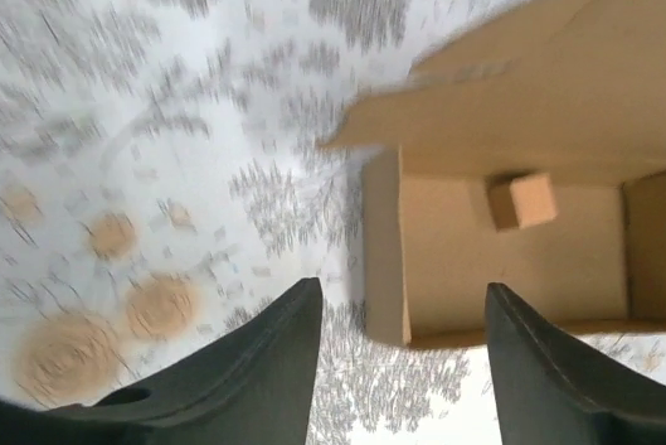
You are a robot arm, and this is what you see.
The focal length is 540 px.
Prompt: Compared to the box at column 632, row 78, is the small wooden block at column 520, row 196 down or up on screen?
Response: down

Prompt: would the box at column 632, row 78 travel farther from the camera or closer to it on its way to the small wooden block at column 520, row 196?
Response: farther

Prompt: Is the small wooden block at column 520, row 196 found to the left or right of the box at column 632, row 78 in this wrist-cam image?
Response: left

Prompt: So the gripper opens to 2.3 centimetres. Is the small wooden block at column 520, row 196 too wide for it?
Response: Yes.

